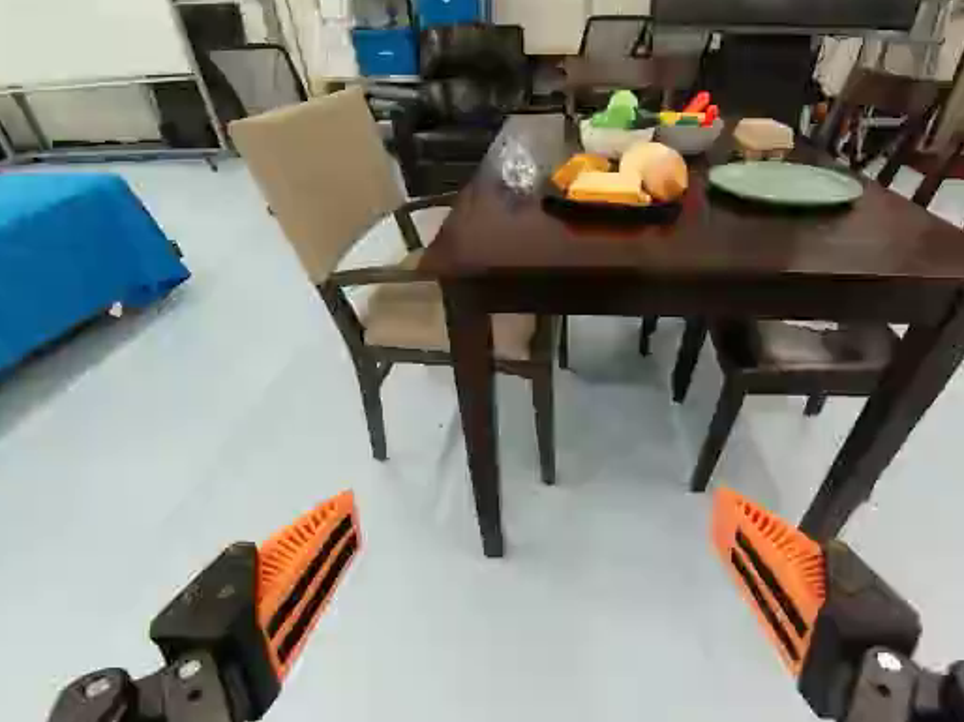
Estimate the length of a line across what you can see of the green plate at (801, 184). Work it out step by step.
True size ≈ 25.6 cm
Endpoints: (709, 178), (860, 189)
Apparent size = √((860 − 709)² + (189 − 178)²) = 151 px
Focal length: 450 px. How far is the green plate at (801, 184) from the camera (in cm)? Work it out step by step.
Depth = focal length × true size ÷ apparent size = 450 × 25.6 ÷ 151 = 76.3 cm
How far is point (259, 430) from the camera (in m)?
1.386
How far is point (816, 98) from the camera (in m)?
3.693
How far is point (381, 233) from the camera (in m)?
2.602
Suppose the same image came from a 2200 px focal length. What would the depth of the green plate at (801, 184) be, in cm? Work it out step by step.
Depth = focal length × true size ÷ apparent size = 2200 × 25.6 ÷ 151 = 373.0 cm
